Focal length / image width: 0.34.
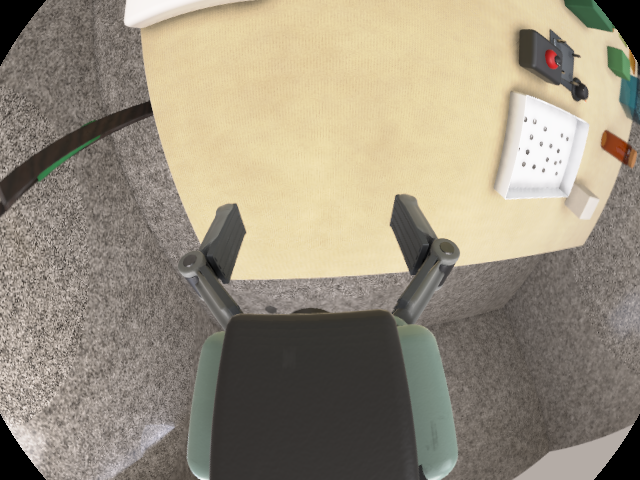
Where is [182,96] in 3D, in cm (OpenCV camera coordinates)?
(-33.9, -35.4, 38.4)

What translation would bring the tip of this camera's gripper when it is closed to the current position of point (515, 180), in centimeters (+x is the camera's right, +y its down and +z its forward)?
(69.4, -19.3, 40.2)

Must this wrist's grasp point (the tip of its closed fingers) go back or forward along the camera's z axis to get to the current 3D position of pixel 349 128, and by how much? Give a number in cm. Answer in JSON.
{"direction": "forward", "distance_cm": 33.8}

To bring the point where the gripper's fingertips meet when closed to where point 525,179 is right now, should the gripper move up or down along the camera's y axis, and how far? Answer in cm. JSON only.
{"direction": "up", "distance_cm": 20.4}

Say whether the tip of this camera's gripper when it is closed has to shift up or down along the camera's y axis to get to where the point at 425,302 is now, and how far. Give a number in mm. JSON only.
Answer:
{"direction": "down", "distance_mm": 43}

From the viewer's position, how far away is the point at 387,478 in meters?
0.016

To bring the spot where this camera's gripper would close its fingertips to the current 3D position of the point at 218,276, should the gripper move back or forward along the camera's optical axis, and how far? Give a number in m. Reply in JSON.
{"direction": "back", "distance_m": 0.022}

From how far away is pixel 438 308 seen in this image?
247.1 centimetres

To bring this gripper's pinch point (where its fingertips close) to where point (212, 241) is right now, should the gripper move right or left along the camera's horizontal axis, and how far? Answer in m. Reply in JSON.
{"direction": "left", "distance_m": 0.053}

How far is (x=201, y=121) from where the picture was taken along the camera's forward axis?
436 mm

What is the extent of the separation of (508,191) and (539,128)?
27.0 cm

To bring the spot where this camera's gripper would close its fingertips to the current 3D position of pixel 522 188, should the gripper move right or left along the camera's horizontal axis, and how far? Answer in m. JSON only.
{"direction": "right", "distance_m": 0.751}

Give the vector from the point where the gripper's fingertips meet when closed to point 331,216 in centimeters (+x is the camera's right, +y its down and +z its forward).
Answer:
(3.6, -5.2, 50.7)

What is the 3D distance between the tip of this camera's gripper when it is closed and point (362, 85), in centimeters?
43.7

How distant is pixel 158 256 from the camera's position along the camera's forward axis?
1.616 meters

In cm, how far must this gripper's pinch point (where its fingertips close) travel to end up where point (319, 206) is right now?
49.0

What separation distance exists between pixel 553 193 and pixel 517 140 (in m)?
0.410

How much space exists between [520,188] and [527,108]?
0.300 meters

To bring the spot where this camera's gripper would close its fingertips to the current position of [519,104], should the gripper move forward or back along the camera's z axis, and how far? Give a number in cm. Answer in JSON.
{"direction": "forward", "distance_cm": 20.2}

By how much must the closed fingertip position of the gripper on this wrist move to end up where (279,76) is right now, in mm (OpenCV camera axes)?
(-87, -344, 251)
